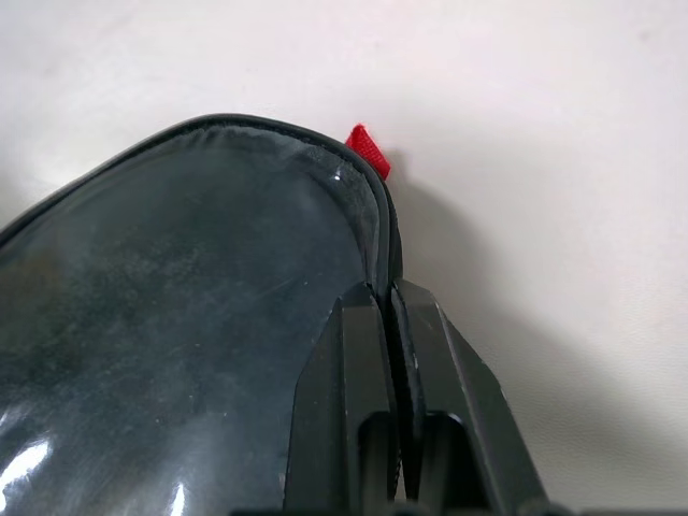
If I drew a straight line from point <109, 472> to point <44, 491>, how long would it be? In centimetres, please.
Straight line: 1.9 cm.
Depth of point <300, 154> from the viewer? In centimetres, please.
Roughly 12.8 cm from the viewpoint.
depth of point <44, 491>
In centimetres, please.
About 10.6 cm from the camera.
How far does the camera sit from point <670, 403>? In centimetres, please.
10.6 cm or so.
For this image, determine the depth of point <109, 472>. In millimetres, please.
Point <109, 472> sits about 104 mm away.
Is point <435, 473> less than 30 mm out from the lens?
nope
